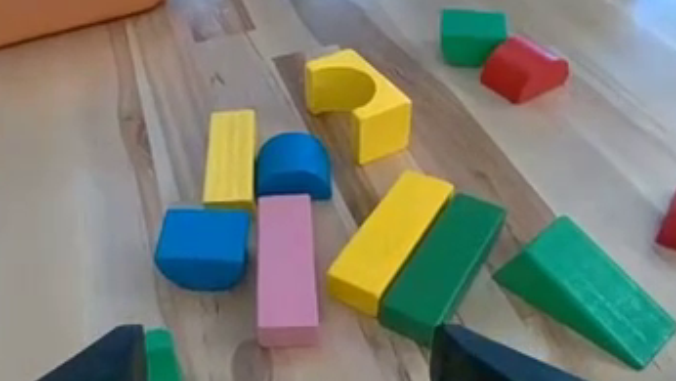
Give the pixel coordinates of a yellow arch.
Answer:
(358, 100)

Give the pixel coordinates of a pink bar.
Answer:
(284, 270)

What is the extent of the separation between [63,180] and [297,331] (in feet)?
0.553

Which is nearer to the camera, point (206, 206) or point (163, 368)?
point (163, 368)

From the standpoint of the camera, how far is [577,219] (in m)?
0.309

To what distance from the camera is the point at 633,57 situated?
1.332 feet

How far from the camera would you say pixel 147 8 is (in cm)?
46.2

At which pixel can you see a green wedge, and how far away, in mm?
(589, 290), 260 mm

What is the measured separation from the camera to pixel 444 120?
1.198 feet

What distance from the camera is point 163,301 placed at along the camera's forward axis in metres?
0.271

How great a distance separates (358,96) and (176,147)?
0.104 m

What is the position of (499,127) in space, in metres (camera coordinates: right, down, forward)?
(0.083, -0.032, 0.360)

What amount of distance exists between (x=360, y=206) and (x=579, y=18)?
22.1 cm

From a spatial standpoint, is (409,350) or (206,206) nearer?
(409,350)

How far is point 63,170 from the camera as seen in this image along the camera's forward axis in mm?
337

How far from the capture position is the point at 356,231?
304 millimetres

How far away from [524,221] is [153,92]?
9.01 inches

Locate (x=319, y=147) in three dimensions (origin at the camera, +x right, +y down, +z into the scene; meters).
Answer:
(-0.011, -0.021, 0.326)

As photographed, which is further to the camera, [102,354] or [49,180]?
[49,180]

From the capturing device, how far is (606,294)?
26.1 cm
